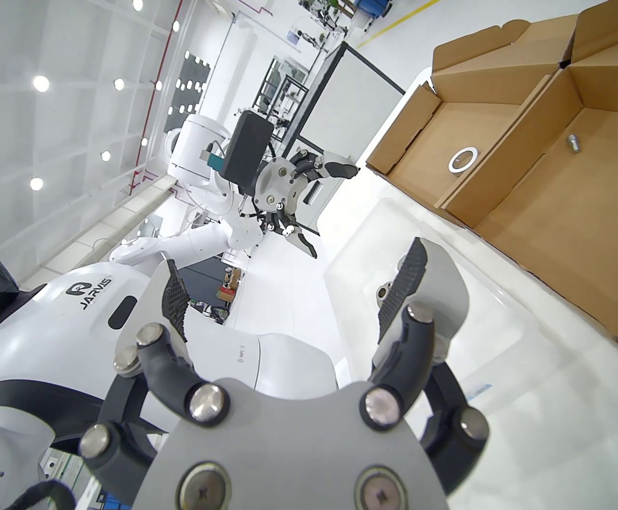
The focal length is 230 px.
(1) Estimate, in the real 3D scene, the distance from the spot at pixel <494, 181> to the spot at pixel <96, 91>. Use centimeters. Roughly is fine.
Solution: 615 cm
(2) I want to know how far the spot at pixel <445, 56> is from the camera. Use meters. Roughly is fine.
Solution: 0.47 m
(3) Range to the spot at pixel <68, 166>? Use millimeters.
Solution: 4285 mm
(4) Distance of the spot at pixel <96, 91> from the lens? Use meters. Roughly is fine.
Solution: 4.07 m
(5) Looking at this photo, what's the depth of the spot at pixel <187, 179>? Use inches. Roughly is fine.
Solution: 14 in
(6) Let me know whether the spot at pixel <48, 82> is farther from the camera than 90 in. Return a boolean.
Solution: true
